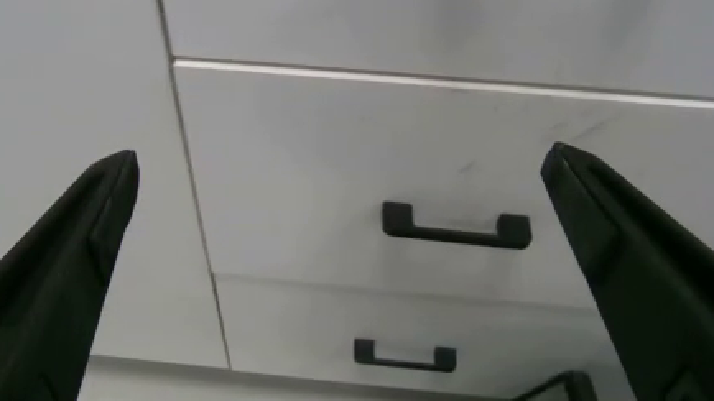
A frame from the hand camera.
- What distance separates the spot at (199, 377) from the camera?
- About 725 millimetres.
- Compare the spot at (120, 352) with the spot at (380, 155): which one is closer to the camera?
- The spot at (380, 155).
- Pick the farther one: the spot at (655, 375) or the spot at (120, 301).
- The spot at (120, 301).
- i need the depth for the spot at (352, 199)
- About 380 millimetres.
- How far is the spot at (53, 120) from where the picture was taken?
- About 330 millimetres.
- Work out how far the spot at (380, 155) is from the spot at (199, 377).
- About 522 millimetres.
